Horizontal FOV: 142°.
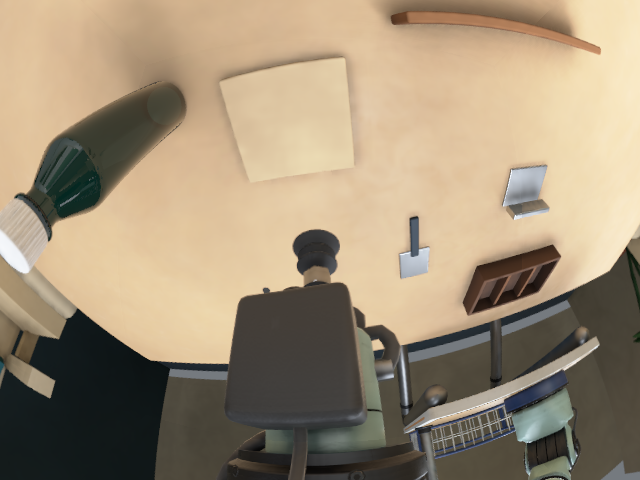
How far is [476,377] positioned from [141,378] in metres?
4.368

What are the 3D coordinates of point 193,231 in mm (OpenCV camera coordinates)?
(-134, -9, 251)

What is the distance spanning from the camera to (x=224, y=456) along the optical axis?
95.64 inches

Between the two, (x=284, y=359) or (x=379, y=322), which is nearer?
(x=284, y=359)

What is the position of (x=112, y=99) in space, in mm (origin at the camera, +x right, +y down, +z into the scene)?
(-175, -119, 144)

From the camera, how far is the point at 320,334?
5.6cm

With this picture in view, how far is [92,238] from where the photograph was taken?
0.248 meters

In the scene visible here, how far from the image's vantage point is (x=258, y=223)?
0.249 metres

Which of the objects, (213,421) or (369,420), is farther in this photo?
(213,421)

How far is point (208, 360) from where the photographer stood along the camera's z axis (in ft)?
1.721

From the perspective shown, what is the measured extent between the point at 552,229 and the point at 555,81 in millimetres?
227

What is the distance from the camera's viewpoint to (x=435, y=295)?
35.9cm

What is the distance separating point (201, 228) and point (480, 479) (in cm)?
364.0

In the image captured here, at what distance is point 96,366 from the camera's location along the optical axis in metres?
1.873

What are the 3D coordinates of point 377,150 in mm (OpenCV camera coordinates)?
(47, -74, 200)

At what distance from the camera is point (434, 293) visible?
1.163ft

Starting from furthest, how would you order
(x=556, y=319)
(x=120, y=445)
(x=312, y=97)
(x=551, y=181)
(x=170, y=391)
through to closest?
(x=170, y=391)
(x=556, y=319)
(x=120, y=445)
(x=551, y=181)
(x=312, y=97)

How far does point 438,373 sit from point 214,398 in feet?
10.366

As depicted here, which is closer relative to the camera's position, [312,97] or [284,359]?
[284,359]

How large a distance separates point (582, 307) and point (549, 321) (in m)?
0.680

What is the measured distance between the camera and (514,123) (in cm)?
17.5

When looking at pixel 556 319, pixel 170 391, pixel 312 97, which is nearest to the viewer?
pixel 312 97

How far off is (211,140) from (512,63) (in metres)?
0.262
